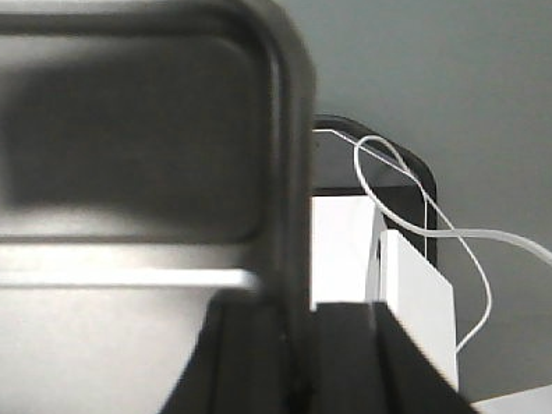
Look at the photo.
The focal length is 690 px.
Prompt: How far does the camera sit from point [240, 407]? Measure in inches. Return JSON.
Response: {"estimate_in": 3.7}

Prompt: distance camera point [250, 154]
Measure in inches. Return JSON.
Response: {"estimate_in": 5.3}

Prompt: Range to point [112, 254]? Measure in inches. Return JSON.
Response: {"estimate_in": 5.8}

